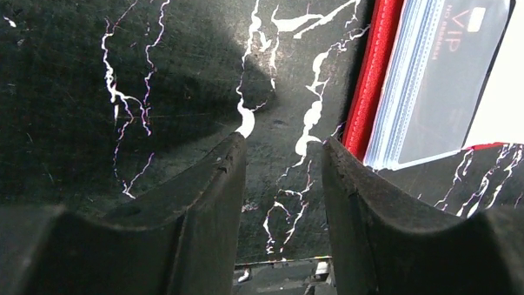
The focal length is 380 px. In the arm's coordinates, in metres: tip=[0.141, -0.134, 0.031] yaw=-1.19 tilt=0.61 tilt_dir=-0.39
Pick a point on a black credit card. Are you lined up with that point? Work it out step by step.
Black credit card: pixel (474, 16)
Going straight down, the gripper lands at: (263, 118)
Gap right in the picture ≈ 0.099 m
Gap up in the picture ≈ 0.038 m
Picture right, in the arm's axes = (cos(yaw), sin(yaw)) = (cos(-1.19), sin(-1.19)) = (0.372, -0.928)
Picture up, in the arm's axes = (-sin(yaw), cos(yaw)) = (0.928, 0.372)
Move = gap right * picture right + gap up * picture up = 0.099 * (0.372, -0.928) + 0.038 * (0.928, 0.372) = (0.072, -0.078) m
Target = tip + move = (0.141, -0.134) + (0.072, -0.078) = (0.213, -0.212) m
Distance to move = sqrt(0.072^2 + (-0.078)^2) = 0.106 m
Lined up (within 0.02 m)? 0.106 >= 0.02, so no
